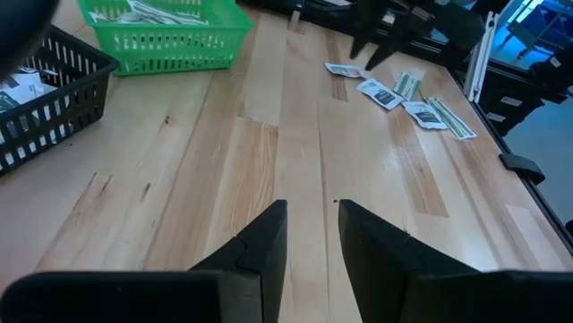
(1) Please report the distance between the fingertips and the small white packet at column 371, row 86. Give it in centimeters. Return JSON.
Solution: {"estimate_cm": 35.1}
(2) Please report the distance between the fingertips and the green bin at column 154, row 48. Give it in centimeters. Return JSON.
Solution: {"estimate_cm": 25.1}
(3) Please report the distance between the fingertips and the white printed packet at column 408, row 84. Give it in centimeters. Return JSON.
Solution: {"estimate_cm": 41.6}
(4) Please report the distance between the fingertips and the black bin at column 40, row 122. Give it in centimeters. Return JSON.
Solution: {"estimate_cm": 18.9}
